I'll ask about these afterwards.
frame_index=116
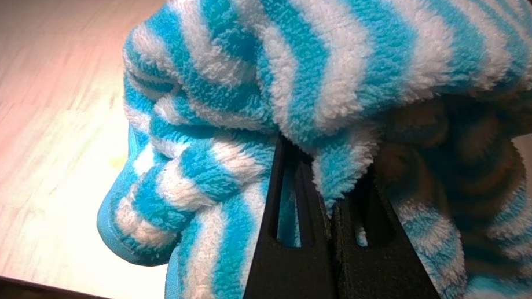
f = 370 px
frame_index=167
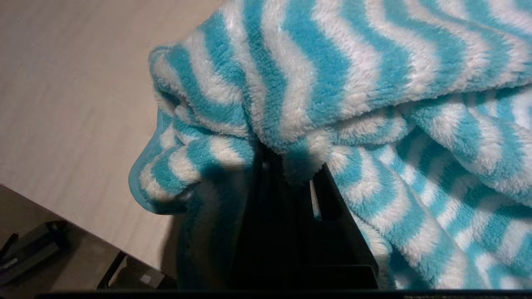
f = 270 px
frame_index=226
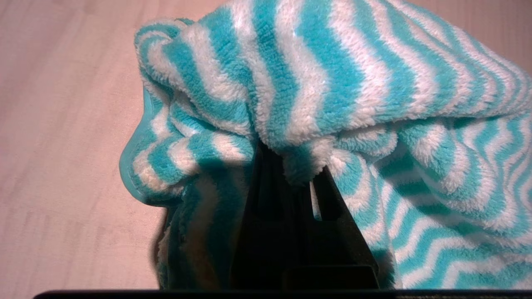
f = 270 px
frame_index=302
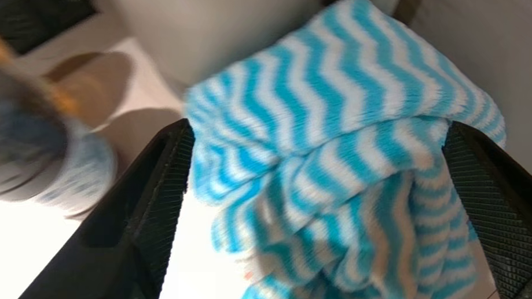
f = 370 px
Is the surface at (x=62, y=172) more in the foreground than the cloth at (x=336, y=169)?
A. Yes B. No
B

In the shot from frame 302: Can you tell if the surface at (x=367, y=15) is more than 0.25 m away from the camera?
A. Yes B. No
B

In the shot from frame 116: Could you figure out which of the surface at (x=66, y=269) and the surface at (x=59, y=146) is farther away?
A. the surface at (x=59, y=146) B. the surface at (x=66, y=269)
A

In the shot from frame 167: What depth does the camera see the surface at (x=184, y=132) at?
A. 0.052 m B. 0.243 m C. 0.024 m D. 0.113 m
D

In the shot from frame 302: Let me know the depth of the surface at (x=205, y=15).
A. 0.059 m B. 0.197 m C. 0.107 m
B

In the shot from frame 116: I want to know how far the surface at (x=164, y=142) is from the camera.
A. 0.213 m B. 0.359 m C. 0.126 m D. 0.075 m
C

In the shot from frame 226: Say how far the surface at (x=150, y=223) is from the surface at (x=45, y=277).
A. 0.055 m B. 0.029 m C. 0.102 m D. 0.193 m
A

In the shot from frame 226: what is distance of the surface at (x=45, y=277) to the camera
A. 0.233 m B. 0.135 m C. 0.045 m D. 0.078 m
B

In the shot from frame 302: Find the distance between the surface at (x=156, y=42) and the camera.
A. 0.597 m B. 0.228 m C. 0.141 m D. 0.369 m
B

